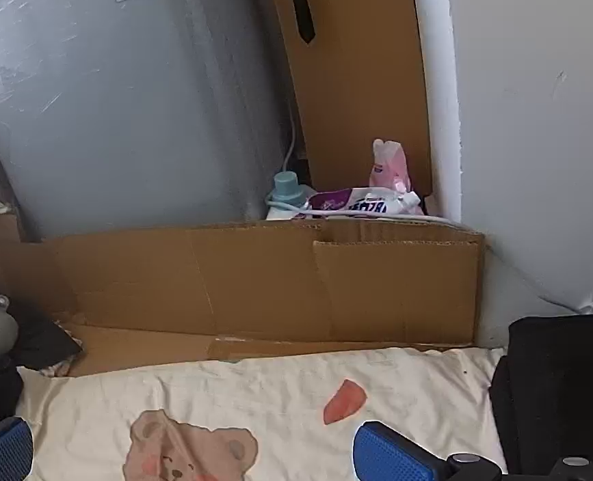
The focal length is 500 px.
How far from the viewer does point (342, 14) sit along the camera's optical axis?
846mm

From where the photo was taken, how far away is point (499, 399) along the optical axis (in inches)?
25.75

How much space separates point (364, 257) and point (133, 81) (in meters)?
0.42

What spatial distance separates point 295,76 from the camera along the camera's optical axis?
935mm

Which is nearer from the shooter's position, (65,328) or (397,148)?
(397,148)

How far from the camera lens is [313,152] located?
102.1cm

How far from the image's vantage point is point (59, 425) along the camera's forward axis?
0.73 meters

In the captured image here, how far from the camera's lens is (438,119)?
2.662ft

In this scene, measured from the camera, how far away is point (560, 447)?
1.812ft

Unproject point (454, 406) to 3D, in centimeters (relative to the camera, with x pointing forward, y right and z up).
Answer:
(67.2, 23.1, -22.5)

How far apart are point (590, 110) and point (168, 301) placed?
2.475ft

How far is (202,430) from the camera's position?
2.312ft

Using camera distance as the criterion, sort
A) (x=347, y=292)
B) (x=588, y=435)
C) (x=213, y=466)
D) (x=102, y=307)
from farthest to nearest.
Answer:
(x=102, y=307) > (x=347, y=292) > (x=213, y=466) > (x=588, y=435)

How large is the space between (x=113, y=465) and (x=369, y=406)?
1.267 feet

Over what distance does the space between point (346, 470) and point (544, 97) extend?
1.782 feet

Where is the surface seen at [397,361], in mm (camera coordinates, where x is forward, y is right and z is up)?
(754, 158, -179)

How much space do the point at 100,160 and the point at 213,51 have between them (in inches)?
10.37

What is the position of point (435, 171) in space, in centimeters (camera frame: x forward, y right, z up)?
(92.9, 26.2, 13.2)

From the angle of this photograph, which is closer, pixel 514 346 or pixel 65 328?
pixel 514 346

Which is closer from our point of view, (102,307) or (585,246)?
(585,246)

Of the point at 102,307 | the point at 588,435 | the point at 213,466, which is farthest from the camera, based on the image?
the point at 102,307

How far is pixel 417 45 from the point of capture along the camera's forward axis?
865mm

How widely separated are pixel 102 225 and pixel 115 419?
0.35 metres
